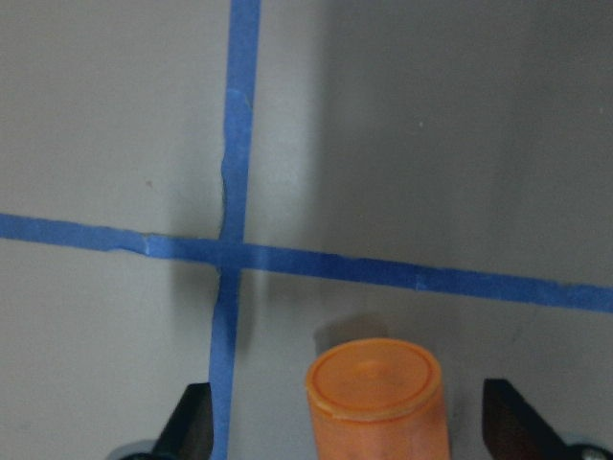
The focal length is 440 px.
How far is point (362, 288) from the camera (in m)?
0.166
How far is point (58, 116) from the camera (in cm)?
15.7
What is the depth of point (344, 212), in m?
0.159
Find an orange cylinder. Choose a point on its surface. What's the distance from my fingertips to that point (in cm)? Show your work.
Where the fingertips would meet: pixel (343, 391), depth ≈ 16.0 cm
Orange cylinder: pixel (374, 388), depth ≈ 14.3 cm
Forward = object depth − fingertip depth = 14.3 − 16.0 = -1.7 cm
Right of the fingertips ≈ 0.8 cm
Down from the fingertips ≈ -0.7 cm
Total distance = √(forward² + right² + down²) = √((-1.7)² + 0.8² + (-0.7)²) = 2.0 cm
